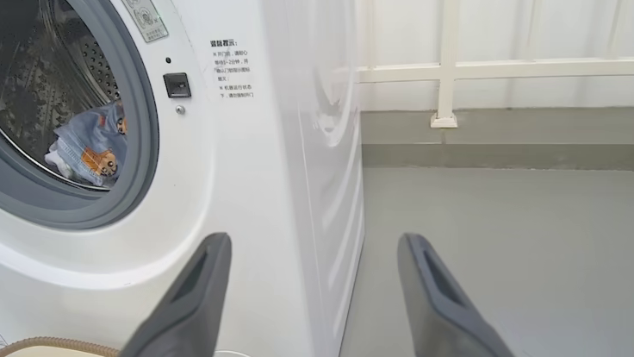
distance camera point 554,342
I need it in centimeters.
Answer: about 61.2 cm
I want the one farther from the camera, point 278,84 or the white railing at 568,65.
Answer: the white railing at 568,65
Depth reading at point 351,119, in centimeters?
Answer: about 62.9 cm
